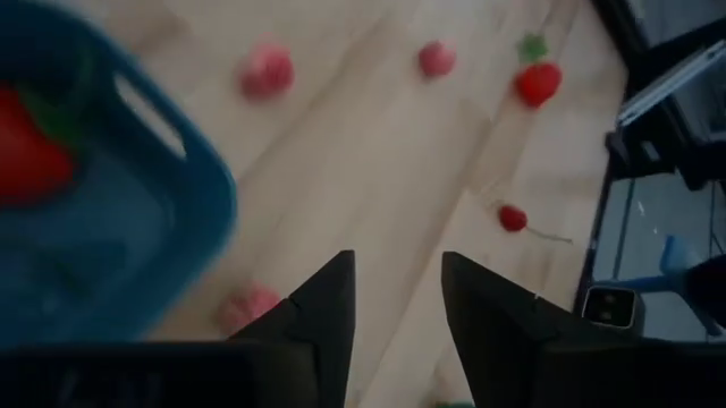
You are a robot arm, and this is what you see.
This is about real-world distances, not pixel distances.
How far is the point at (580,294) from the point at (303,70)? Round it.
36 cm
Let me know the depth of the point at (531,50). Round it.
34 cm
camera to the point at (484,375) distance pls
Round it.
8 cm
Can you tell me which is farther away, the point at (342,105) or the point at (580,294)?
the point at (580,294)
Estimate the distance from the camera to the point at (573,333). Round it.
6 cm
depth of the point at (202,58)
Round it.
19 cm
